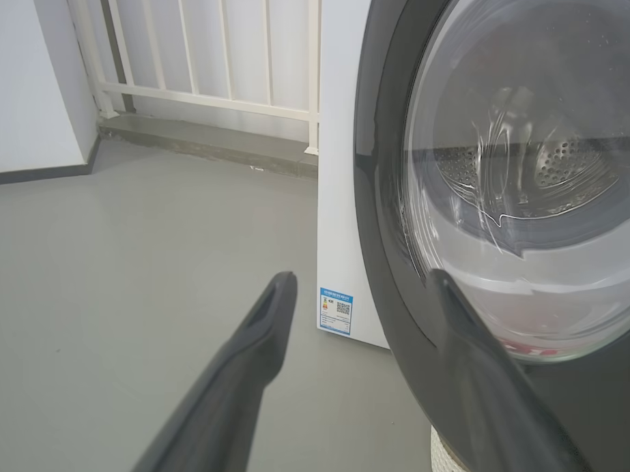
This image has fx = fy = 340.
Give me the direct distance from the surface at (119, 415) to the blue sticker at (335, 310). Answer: 39.5cm
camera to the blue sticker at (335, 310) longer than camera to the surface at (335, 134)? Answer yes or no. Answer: yes
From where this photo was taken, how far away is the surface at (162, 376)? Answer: 64.3cm
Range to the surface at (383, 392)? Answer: 60.0cm
